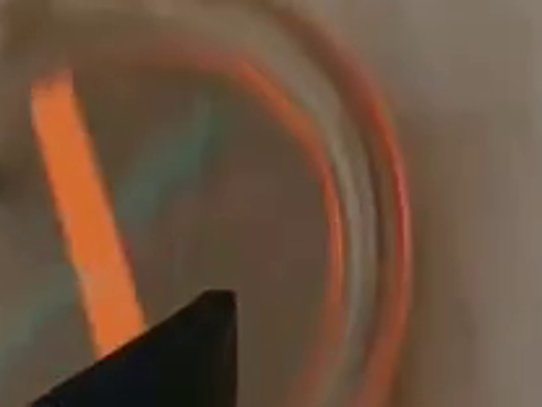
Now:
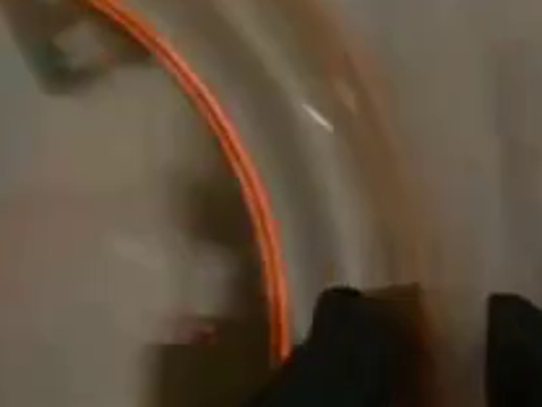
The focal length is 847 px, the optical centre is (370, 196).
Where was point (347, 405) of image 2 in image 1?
on the gripper
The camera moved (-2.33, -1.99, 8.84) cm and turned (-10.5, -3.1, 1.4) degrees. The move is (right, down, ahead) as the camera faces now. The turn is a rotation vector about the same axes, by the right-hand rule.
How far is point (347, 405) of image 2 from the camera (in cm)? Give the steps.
Match in image 1: it moves with the camera, so can't triangulate
Depth by eye ≈ 7.4 cm
